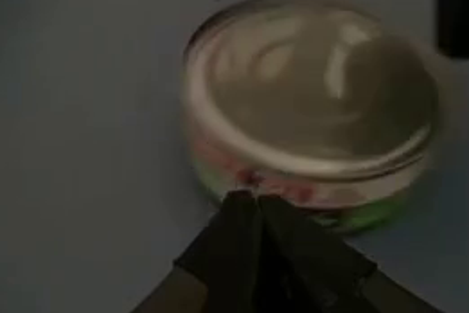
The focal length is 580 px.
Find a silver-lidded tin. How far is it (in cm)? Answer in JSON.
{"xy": [309, 85], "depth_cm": 18.5}
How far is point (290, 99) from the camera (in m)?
0.181
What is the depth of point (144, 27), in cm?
24.9
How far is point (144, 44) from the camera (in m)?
0.243
